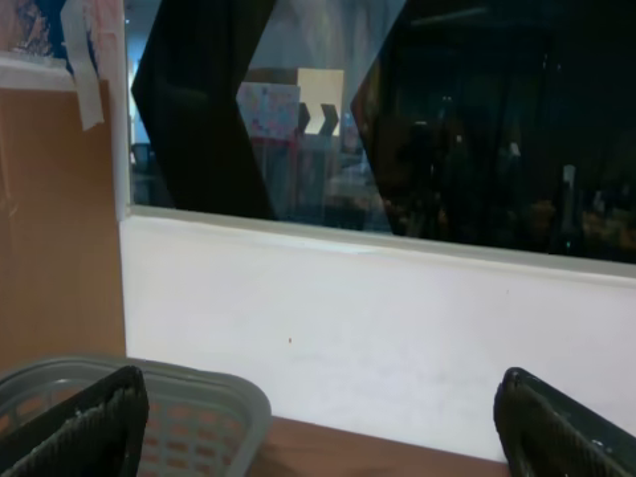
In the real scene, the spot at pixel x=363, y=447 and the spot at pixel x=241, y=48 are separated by 29 inches, point to point.
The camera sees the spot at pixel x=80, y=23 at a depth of 26 inches.
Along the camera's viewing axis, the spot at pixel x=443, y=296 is 28 inches out.
